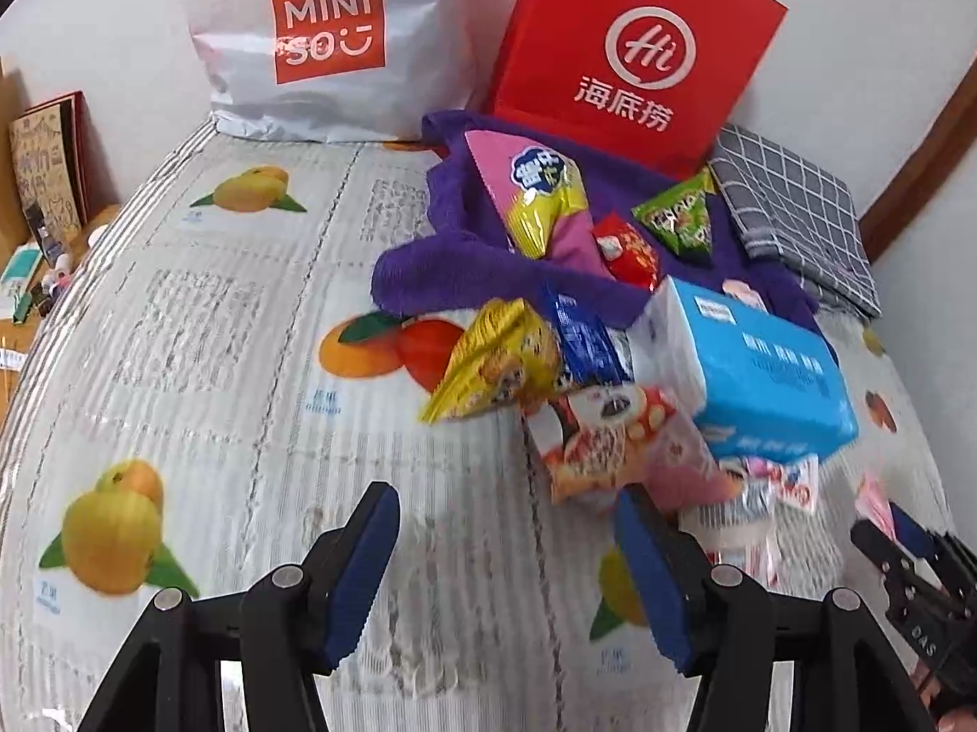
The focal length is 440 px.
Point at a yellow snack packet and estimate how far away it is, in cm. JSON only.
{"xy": [506, 358], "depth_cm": 17.7}
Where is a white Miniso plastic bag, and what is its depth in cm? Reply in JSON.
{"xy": [289, 62], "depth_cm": 23.7}
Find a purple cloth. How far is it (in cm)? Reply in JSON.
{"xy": [463, 266], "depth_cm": 22.1}
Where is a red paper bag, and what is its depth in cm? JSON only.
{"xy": [635, 39], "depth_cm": 27.6}
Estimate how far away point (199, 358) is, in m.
0.175
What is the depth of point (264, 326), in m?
0.197
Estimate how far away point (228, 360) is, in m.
0.180
